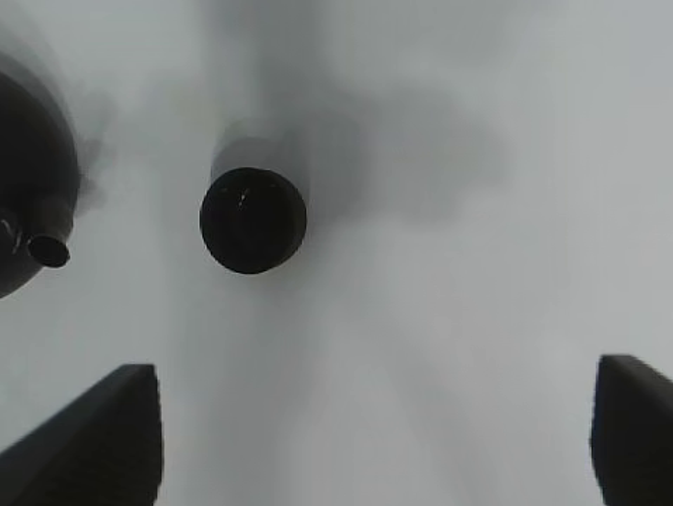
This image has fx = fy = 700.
distant one of point 599,439, point 99,80:
point 99,80
3D distance between point 201,156 and point 99,80 (metres):
0.069
point 599,439 ↔ point 315,7 distance (metres):
0.265
